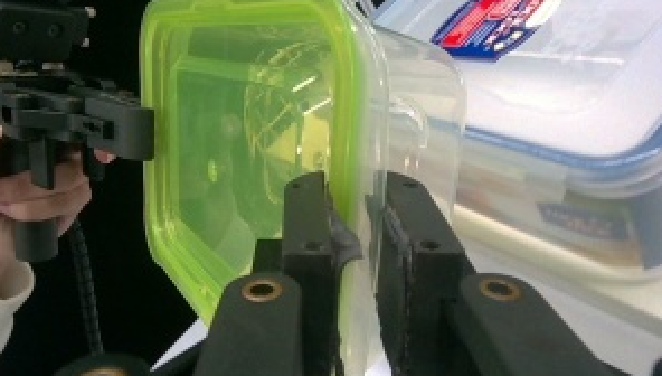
1. What's farther from the viewpoint: the spot at (121,312) or the spot at (27,164)?
the spot at (121,312)
2. Between the spot at (119,238) and the spot at (271,229), which is at greater depth?
the spot at (119,238)
3. Camera-to-spot at (79,177) range?
~30.5cm
4. So how far away from us is the spot at (504,318) in this picture?
~6.6cm
5. Range to the spot at (110,276)?
~122.5cm
6. Using depth, how far is the spot at (79,177) from the spot at (121,312)?
~110.0cm
